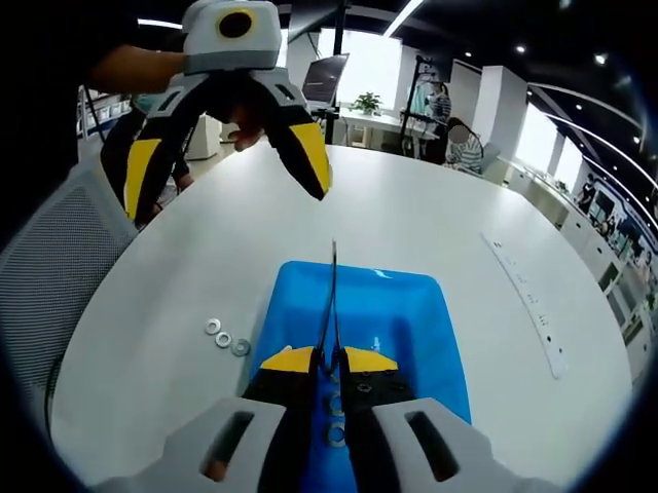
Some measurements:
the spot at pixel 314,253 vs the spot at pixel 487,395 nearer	The spot at pixel 487,395
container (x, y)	411,329
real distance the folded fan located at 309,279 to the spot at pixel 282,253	Not in this picture
